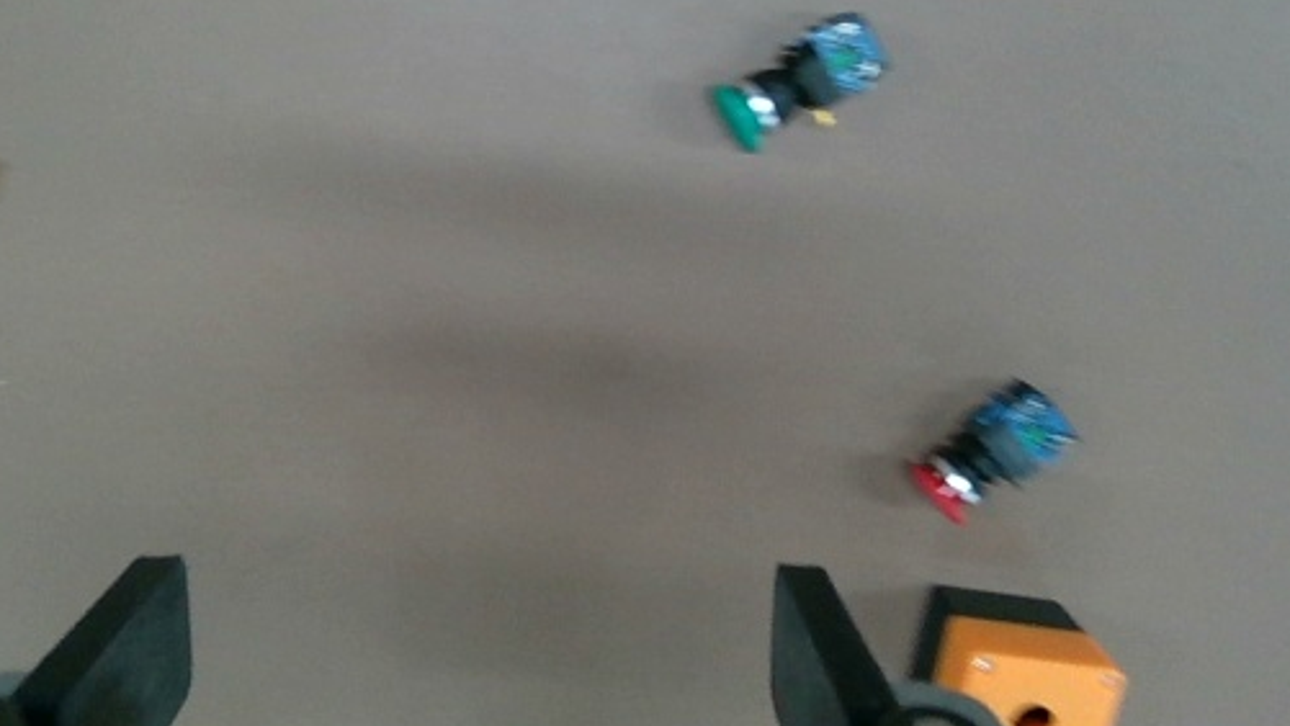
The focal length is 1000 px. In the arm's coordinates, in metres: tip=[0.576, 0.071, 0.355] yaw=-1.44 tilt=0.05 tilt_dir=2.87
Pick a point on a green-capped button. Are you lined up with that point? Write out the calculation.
Green-capped button: at (802, 86)
Going straight down, the gripper lands at: (541, 225)
Gap right in the picture ≈ 0.126 m
Gap up in the picture ≈ 0.071 m
Picture right, in the arm's axes = (cos(yaw), sin(yaw)) = (cos(-1.44), sin(-1.44)) = (0.130, -0.991)
Picture up, in the arm's axes = (-sin(yaw), cos(yaw)) = (0.991, 0.130)
Move = gap right · picture right + gap up · picture up = 0.126 · (0.130, -0.991) + 0.071 · (0.991, 0.130) = (0.087, -0.116) m
Goal = tip + move = (0.576, 0.071) + (0.087, -0.116) = (0.663, -0.045) m
Length of the move = √(0.087² + (-0.116)²) = 0.145 m
Lined up (within 0.02 m)? 0.145 ≥ 0.02, so no
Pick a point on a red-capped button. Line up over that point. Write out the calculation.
Red-capped button: at (992, 451)
Going straight down, the gripper lands at: (541, 225)
Gap right in the picture ≈ 0.232 m
Gap up in the picture ≈ -0.117 m
Picture right, in the arm's axes = (cos(yaw), sin(yaw)) = (cos(-1.44), sin(-1.44)) = (0.130, -0.991)
Picture up, in the arm's axes = (-sin(yaw), cos(yaw)) = (0.991, 0.130)
Move = gap right · picture right + gap up · picture up = 0.232 · (0.130, -0.991) + (-0.117) · (0.991, 0.130) = (-0.086, -0.245) m
Goal = tip + move = (0.576, 0.071) + (-0.086, -0.245) = (0.490, -0.174) m
Length of the move = √((-0.086)² + (-0.245)²) = 0.260 m
Lined up to begin with (within 0.02 m)? 0.260 ≥ 0.02, so no
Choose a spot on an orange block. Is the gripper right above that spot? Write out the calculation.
Orange block: at (1026, 683)
Going straight down, the gripper lands at: (541, 225)
Gap right in the picture ≈ 0.242 m
Gap up in the picture ≈ -0.228 m
Picture right, in the arm's axes = (cos(yaw), sin(yaw)) = (cos(-1.44), sin(-1.44)) = (0.130, -0.991)
Picture up, in the arm's axes = (-sin(yaw), cos(yaw)) = (0.991, 0.130)
Move = gap right · picture right + gap up · picture up = 0.242 · (0.130, -0.991) + (-0.228) · (0.991, 0.130) = (-0.194, -0.269) m
Goal = tip + move = (0.576, 0.071) + (-0.194, -0.269) = (0.382, -0.198) m
Length of the move = √((-0.194)² + (-0.269)²) = 0.332 m
Lined up (within 0.02 m)? 0.332 ≥ 0.02, so no
